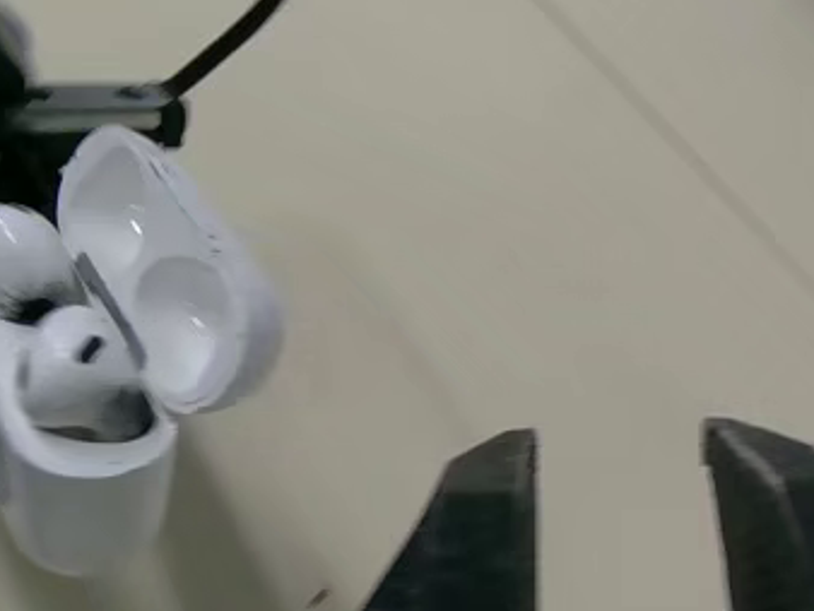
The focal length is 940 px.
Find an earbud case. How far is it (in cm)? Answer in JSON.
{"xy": [177, 280], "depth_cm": 13.3}
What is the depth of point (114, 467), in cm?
13.0
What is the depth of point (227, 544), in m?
0.250
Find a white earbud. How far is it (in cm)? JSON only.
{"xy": [80, 388], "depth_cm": 13.1}
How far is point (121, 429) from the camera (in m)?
0.136
